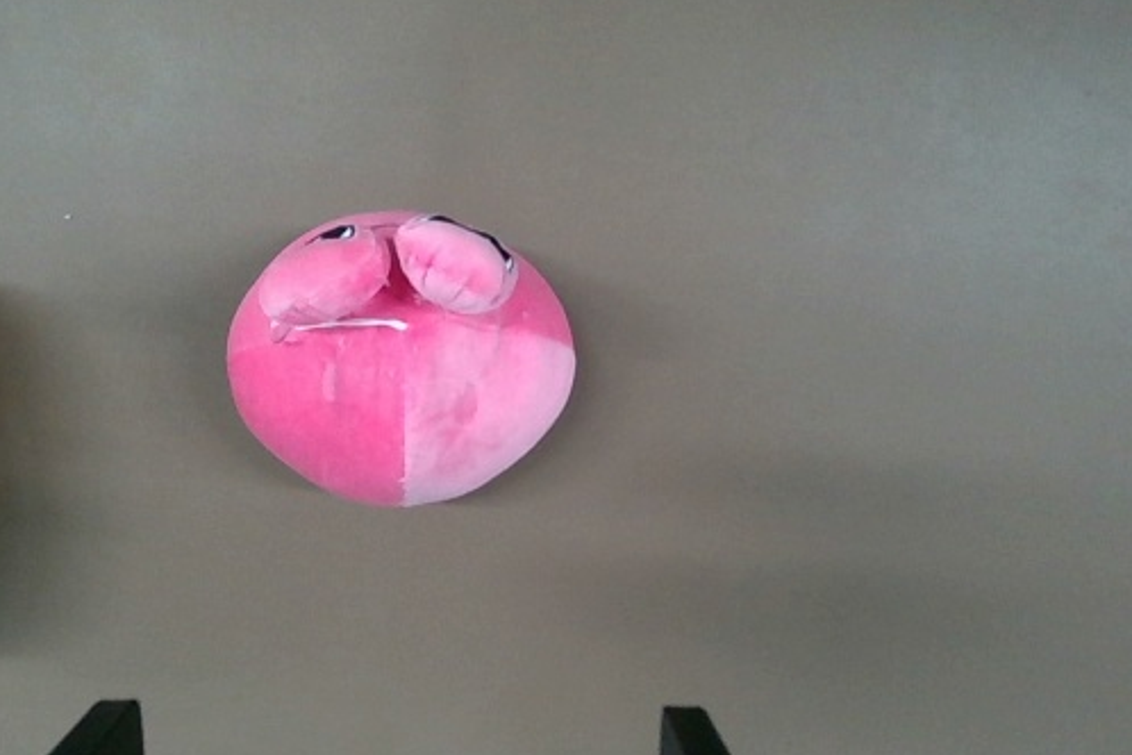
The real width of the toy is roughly 15.7 cm.
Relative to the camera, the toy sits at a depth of 40.6 cm.
